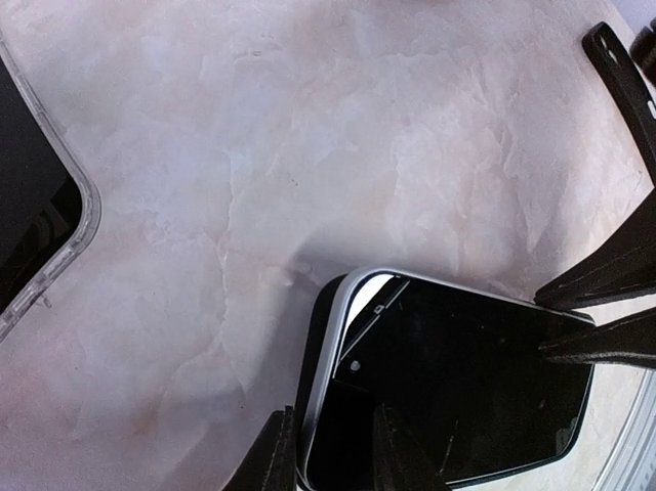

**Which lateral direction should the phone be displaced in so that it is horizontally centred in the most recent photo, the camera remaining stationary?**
Left.

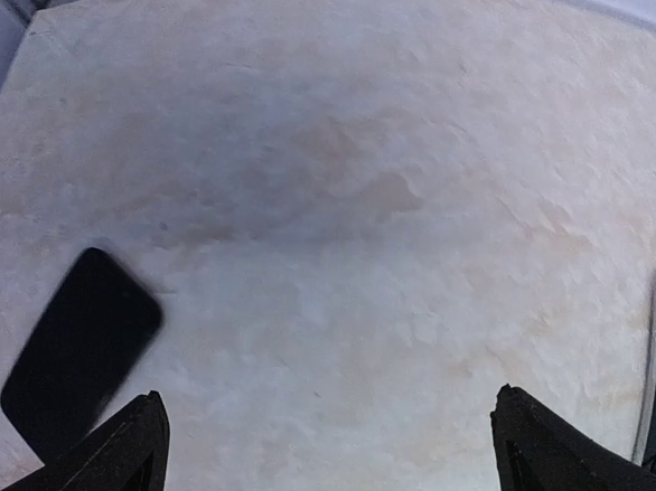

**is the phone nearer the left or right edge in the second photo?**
Left.

